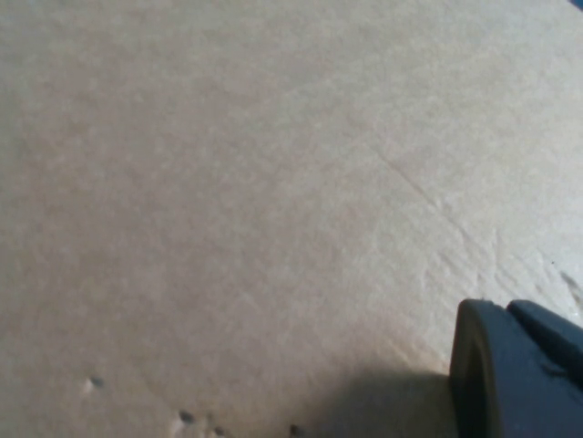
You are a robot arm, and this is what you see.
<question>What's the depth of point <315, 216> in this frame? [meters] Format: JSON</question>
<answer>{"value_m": 0.13}</answer>
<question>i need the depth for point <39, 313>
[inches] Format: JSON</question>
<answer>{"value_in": 4}</answer>
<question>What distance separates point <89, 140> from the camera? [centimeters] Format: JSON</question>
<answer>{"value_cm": 13}</answer>
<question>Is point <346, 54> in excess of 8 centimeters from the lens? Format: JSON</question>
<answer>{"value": true}</answer>
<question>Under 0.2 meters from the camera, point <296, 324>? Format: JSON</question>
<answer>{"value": true}</answer>
